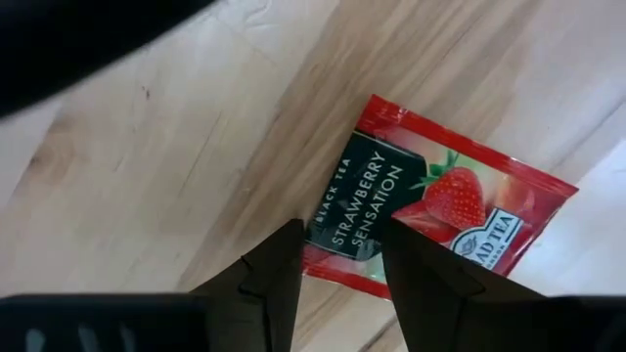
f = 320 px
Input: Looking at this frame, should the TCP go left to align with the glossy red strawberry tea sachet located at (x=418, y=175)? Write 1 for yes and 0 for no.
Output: 0
